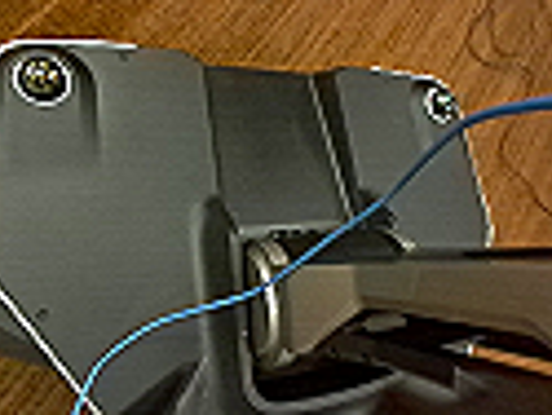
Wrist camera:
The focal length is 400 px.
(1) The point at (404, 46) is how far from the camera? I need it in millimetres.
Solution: 985 mm
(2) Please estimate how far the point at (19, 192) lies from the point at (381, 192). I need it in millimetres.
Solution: 426 mm
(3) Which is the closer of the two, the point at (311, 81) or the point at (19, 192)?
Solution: the point at (19, 192)
